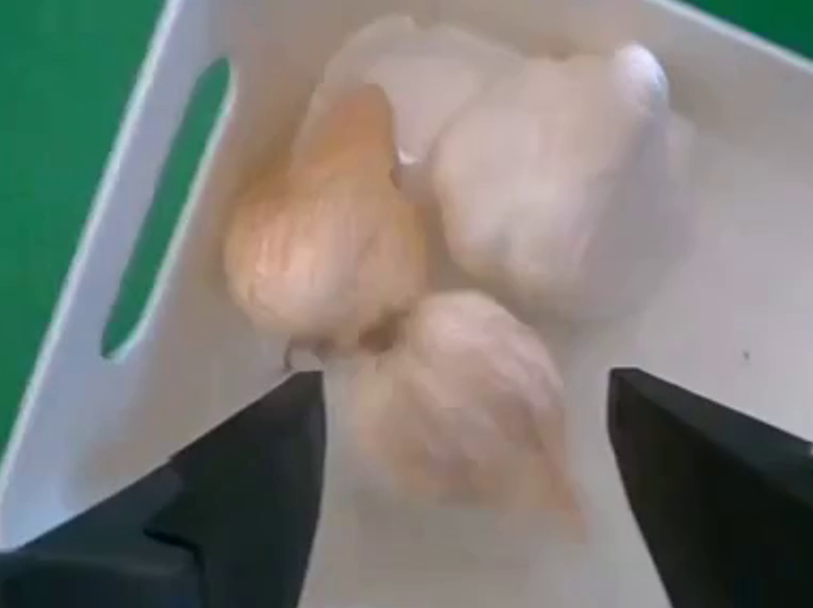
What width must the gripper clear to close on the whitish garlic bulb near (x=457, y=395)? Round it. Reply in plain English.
About 0.04 metres, judging by the image.
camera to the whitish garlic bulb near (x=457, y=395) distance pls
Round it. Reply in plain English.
Somewhere near 0.13 metres.
